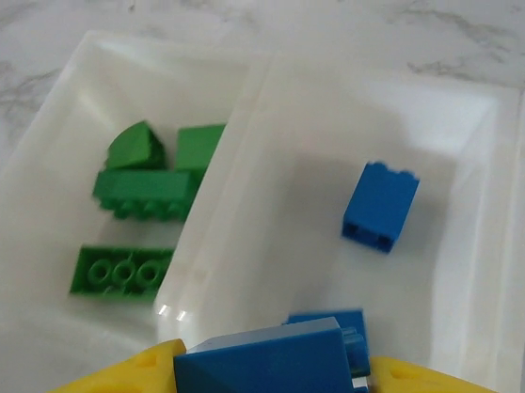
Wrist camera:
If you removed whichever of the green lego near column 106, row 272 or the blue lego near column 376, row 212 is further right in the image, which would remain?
the green lego
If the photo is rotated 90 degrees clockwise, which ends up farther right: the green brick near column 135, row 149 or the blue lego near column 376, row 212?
the green brick
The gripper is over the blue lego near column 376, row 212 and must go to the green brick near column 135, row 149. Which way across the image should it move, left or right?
left
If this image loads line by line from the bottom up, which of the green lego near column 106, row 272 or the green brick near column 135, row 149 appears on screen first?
the green lego
